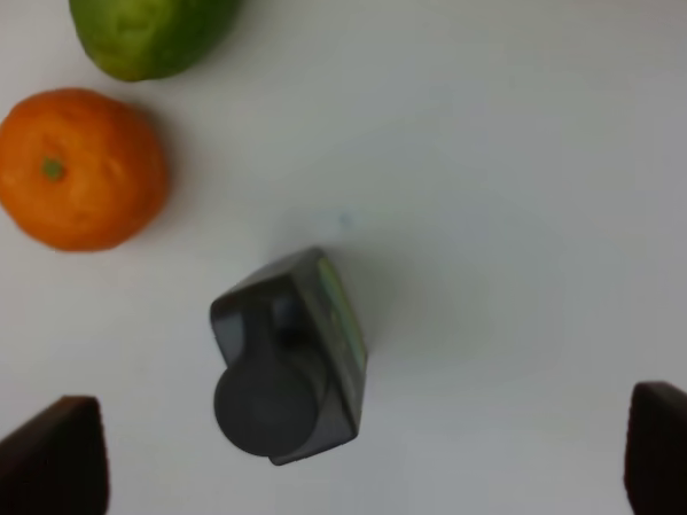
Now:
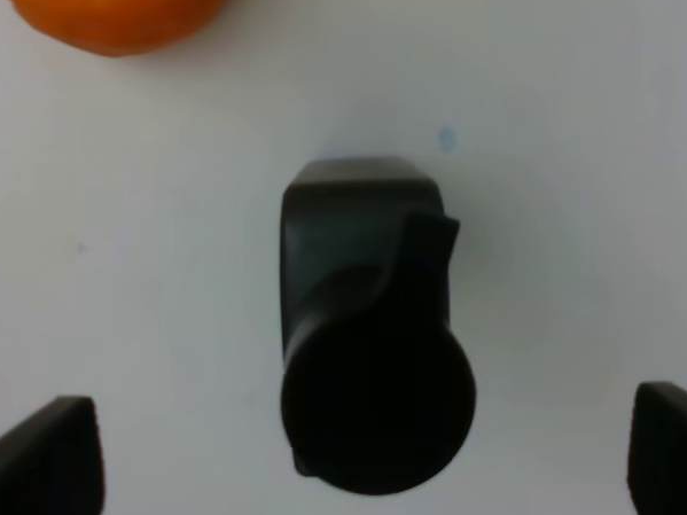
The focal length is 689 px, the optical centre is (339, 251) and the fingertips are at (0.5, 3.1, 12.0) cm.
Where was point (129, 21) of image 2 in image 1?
[106, 229]
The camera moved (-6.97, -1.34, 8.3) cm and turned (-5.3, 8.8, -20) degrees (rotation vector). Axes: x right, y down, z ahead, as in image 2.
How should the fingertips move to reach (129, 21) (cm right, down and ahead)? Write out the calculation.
Match in image 1: (106, 229)
Lens distortion: small
With the camera's turn undone = (106, 229) rotated by (5.3, -8.8, 20) degrees = (14, 58)
Shift in x = 14 - 129 = -115 px
Pixels from centre = 14 - 339 = -325 px
Depth = (focal length × move right - pixels from centre × move ahead) / shift = (689 × (-6.97) - (-325) × 8.3) / (-115) = (-4802.33 - (-2697.5)) / (-115) = -2104.83 / (-115) = 18.3 cm
Right of the camera = (x - centre x) × depth / focal length = (129 - 339) × 18.3 / 689 = -5.6 cm
Down from the camera = (y - centre y) × depth / focal length = (21 - 251) × 18.3 / 689 = -6.1 cm
From the fingertips = (right, down, depth) - fingertips = (-5.6, -6.1, 18.3) - (0.5, 3.1, 12.0) = (-6.1, -9.2, 6.3) cm
Would closing now pinch that exact spot? no
